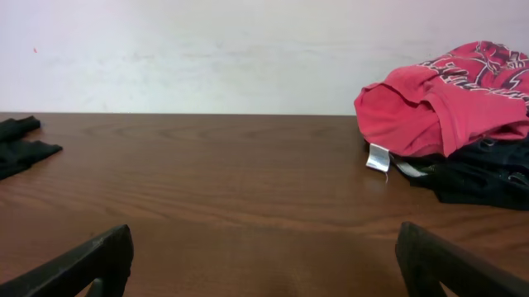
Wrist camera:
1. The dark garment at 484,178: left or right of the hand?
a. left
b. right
b. right
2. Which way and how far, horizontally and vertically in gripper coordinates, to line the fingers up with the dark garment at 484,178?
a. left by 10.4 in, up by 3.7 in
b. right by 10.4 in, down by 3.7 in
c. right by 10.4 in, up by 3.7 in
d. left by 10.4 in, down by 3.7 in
b. right by 10.4 in, down by 3.7 in
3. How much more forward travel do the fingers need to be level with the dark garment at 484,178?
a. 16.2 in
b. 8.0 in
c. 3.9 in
b. 8.0 in
